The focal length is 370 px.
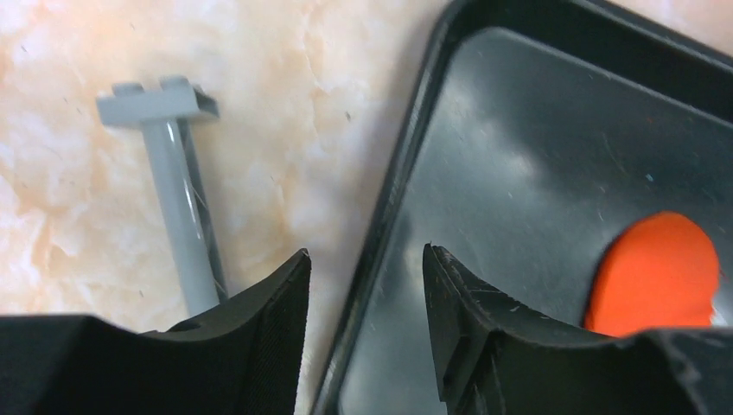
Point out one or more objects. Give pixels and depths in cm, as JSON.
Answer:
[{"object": "dough", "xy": [658, 272], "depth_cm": 19.4}]

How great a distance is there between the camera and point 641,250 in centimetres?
19.3

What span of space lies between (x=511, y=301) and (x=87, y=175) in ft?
0.557

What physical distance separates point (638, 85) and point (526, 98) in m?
0.059

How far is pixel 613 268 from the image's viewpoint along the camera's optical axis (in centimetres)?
19.3

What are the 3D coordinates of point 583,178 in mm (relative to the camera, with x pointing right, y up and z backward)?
(105, 14, -185)

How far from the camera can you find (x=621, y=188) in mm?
189

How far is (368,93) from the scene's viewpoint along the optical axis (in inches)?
6.51

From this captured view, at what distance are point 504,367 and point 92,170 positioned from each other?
17.3 cm

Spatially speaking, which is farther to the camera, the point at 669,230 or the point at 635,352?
the point at 669,230

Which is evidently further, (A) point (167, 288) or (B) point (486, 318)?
(A) point (167, 288)

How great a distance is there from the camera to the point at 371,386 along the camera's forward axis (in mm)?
187

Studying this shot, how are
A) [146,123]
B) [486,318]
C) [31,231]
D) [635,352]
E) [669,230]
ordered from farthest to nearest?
[669,230] → [31,231] → [146,123] → [486,318] → [635,352]

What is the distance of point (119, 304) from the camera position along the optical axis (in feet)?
0.538

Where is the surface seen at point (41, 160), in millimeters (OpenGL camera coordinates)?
(-136, 19, -151)

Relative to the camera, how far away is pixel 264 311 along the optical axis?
83mm

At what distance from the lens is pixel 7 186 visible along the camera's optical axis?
15.1 cm

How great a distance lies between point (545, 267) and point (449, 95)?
0.327 feet
